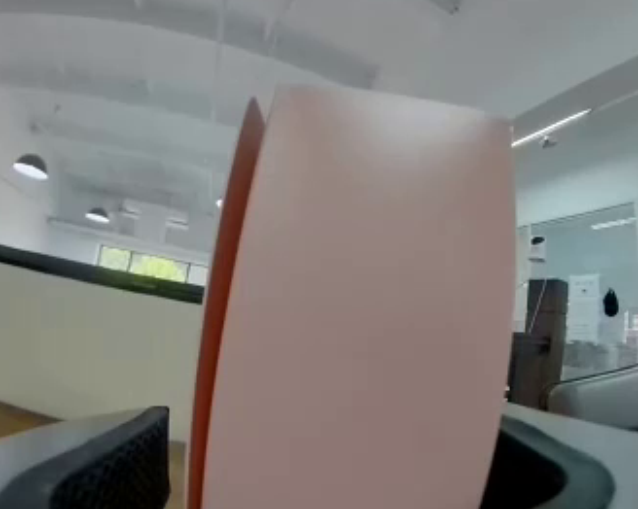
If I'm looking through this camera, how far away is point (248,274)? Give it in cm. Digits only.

7.0

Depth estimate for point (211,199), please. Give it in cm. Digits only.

555.7

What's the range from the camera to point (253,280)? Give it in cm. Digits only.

6.9

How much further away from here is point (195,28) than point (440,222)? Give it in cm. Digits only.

241.8

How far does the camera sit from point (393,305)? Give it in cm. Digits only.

6.6

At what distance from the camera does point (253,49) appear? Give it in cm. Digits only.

278.1

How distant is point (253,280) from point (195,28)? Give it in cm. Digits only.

359.6

